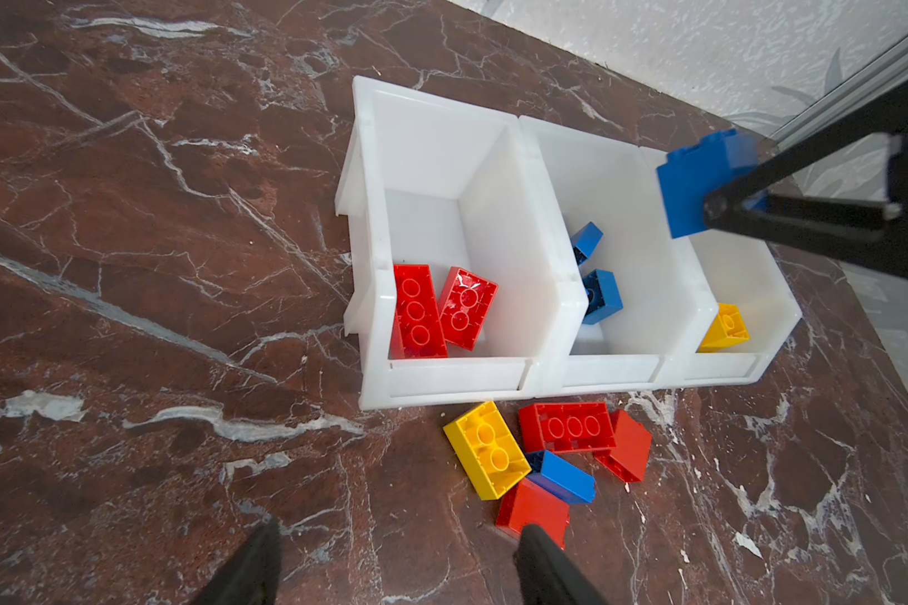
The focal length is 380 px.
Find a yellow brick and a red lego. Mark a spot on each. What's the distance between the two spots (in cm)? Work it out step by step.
Yellow brick: at (480, 437), depth ≈ 24.3 cm
Red lego: at (562, 428), depth ≈ 25.6 cm
Offset across the image ≈ 5.9 cm
Depth offset = 25.6 - 24.3 = 1.3 cm
Straight-line distance = √(offset across the image² + depth offset²) = √(5.9² + 1.3²) = 6.0 cm
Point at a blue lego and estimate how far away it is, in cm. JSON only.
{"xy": [558, 477], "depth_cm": 23.1}
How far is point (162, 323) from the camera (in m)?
0.22
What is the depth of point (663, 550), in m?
0.28
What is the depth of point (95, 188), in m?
0.23
